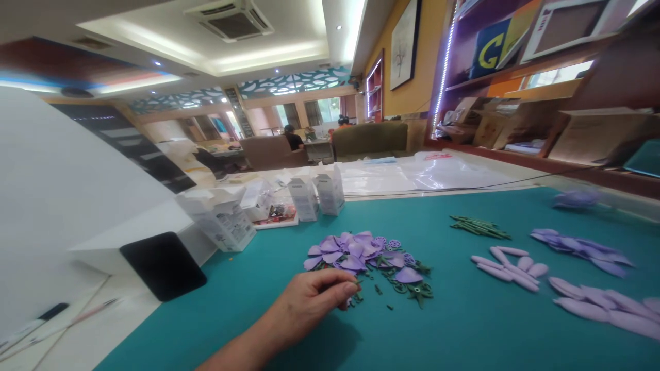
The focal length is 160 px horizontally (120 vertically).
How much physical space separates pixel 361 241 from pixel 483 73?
1.323m

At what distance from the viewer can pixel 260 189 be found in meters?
0.604

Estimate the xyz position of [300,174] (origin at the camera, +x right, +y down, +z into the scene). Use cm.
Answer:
(-9.2, -4.8, 51.7)

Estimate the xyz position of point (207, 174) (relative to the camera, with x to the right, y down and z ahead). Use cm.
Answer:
(-73.4, -9.7, 98.0)

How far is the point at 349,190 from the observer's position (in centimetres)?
78.6

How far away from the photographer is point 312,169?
1.714 ft

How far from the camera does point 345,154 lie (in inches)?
66.54

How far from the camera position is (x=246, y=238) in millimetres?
468

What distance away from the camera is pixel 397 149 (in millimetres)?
1609

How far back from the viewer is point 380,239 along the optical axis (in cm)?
40.8

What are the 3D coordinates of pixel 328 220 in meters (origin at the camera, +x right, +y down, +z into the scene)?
(-0.003, 0.151, 0.530)

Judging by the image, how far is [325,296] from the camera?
18.8 centimetres

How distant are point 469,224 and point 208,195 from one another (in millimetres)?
691

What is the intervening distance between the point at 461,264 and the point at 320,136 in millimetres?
4403

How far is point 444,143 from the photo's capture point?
1232 millimetres

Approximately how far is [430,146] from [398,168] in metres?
0.722
